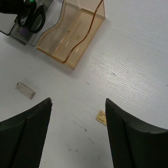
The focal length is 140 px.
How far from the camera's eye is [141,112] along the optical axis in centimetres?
27.8

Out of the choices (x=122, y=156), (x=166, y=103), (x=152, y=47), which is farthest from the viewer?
(x=152, y=47)

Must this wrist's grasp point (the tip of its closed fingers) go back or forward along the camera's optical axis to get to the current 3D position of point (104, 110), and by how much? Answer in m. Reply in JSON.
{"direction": "forward", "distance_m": 0.147}

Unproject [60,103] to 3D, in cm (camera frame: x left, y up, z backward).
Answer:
(5.5, -4.6, -32.4)

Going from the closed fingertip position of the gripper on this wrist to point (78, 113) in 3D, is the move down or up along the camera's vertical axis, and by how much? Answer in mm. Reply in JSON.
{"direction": "down", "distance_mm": 48}

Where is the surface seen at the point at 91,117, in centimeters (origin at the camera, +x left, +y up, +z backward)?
(-1.7, -7.4, -30.1)

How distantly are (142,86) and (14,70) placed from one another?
0.327 m

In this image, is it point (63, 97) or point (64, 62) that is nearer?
point (64, 62)

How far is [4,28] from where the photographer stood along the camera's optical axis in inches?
14.36

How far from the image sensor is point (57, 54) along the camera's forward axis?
0.350 meters

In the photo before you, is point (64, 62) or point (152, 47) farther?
point (152, 47)

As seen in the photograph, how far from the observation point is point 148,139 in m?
0.050

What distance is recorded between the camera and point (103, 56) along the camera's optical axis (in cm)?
31.9

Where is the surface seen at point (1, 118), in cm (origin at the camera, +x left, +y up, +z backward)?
(21.7, -9.2, -35.7)

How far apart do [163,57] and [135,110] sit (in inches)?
4.97

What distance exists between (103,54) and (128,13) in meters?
0.113

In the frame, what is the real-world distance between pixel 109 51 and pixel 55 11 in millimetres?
193

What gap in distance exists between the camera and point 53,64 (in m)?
0.348

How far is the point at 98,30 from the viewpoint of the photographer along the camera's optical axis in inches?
13.15

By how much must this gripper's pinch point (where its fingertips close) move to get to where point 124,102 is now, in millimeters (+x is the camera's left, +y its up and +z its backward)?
(-92, -20, -140)

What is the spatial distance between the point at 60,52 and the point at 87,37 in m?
0.077

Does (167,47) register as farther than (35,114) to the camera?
Yes

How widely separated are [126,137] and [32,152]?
0.215 feet

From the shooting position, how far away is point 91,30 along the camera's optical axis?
337mm

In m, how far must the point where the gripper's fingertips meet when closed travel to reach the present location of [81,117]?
0.167

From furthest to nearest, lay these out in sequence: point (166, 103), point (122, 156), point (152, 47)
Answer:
point (152, 47), point (166, 103), point (122, 156)

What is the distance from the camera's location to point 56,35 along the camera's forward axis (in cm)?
33.8
